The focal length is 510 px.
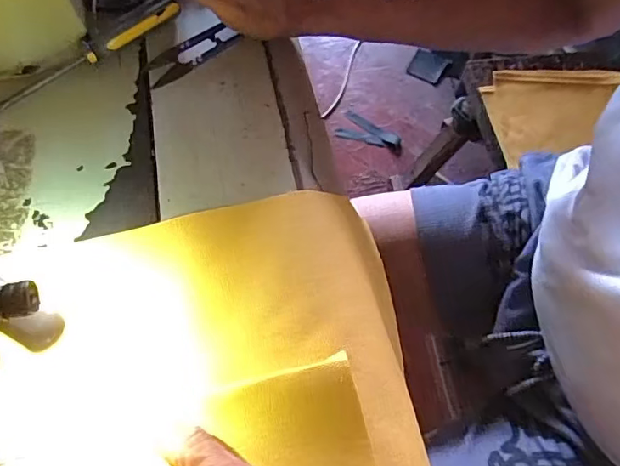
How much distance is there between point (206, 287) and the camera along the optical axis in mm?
306

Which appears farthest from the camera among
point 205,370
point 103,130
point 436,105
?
point 436,105

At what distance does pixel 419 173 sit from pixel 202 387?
0.808 metres

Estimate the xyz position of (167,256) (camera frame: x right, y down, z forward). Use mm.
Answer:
(-88, 13, 313)

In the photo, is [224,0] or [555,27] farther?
[555,27]

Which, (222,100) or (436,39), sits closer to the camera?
(222,100)

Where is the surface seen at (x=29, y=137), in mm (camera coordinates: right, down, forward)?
(-202, -68, 349)

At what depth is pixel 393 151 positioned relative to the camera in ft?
4.139

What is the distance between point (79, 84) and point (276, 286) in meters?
0.217

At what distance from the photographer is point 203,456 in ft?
0.837

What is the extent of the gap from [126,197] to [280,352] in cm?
14.2

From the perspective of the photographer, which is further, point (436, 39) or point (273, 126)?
point (436, 39)

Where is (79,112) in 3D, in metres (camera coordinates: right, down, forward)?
(-0.172, -0.089, 0.361)

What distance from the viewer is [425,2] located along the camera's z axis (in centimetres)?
38.5

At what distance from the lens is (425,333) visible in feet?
1.915

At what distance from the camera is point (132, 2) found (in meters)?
0.401

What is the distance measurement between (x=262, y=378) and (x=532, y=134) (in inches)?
23.51

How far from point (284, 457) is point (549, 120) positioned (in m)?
0.647

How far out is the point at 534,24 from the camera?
0.394 m

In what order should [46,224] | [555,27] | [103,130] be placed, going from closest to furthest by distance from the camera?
[46,224], [103,130], [555,27]

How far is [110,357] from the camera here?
0.964ft

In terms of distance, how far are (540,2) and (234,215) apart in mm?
285

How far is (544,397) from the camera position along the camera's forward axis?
1.516ft
